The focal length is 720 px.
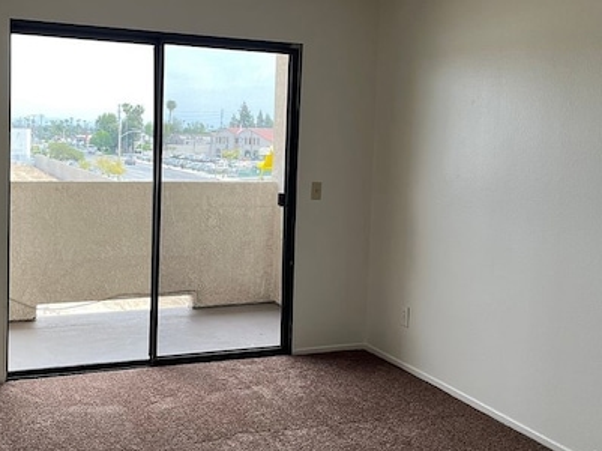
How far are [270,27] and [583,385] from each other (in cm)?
261

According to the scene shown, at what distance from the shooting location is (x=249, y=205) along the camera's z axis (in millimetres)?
4560

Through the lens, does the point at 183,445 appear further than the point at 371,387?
No

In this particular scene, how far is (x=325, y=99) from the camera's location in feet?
15.0

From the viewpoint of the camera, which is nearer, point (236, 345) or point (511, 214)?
point (511, 214)

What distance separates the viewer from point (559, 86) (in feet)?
11.2

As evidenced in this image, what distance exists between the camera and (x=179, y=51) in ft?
13.8

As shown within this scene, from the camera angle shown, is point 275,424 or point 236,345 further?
point 236,345

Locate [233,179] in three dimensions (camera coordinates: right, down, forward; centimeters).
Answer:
(-43, -29, 449)

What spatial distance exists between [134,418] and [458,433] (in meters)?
1.57

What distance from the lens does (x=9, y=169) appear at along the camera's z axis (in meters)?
3.82

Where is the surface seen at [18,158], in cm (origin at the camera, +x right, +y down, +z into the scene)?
(-158, -37, 389)

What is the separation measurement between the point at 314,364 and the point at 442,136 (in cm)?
160

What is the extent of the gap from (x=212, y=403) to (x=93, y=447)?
2.47 ft

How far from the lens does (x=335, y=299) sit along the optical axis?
482 cm

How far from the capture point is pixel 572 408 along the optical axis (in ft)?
11.2

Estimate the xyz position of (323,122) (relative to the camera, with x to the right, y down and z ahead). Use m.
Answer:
(0.14, -0.66, 4.60)

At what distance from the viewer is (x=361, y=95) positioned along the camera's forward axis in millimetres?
4704

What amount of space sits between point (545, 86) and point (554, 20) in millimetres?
311

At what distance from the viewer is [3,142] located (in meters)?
3.77

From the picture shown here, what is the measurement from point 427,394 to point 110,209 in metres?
2.08
